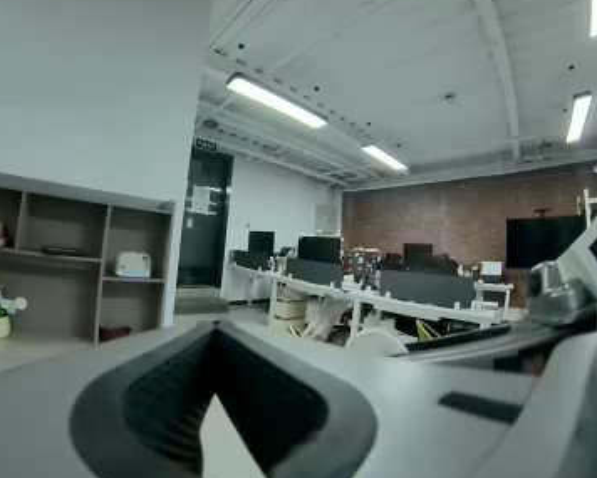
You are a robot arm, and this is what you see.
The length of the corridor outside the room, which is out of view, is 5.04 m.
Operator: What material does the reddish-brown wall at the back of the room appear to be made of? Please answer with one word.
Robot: Brick
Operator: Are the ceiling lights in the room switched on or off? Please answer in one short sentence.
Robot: The ceiling lights are switched on.
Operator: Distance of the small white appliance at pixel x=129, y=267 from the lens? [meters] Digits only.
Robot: 0.78
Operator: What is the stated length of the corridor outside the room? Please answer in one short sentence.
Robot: The stated length of the corridor is 5.04 m.
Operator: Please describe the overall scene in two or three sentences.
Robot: The photo shows an office with white desks, dark partitions and several monitors. A shelving unit with a few items stands on the left, near a dark door. Grey equipment with a dark, hollow opening fills much of the foreground.
